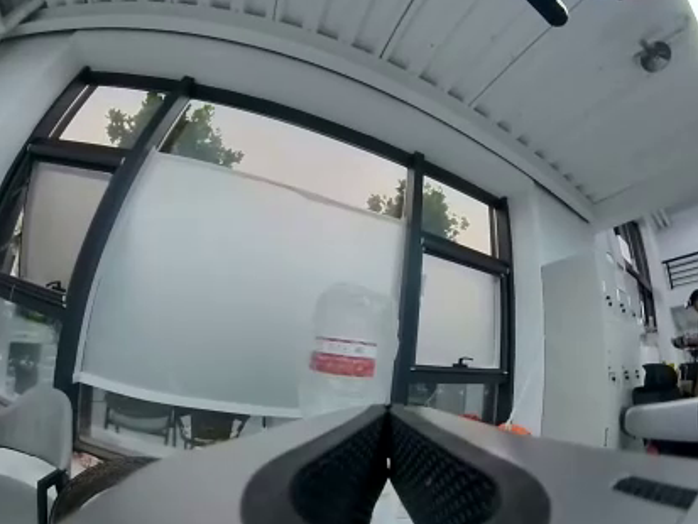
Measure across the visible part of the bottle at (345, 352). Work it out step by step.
Real size: about 24.2 cm
Endpoints: (312, 348), (392, 359)
Apparent size = sqrt((392 - 312)^2 + (359 - 348)^2) = 81 px
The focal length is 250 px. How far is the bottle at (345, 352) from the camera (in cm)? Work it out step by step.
Depth = focal length * real size / apparent size = 250 * 24.2 / 81 = 74.7 cm
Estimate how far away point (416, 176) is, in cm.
170.9
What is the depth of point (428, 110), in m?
1.491
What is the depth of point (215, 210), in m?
1.185
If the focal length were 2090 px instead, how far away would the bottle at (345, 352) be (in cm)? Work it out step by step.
Depth = focal length * real size / apparent size = 2090 * 24.2 / 81 = 624.4 cm
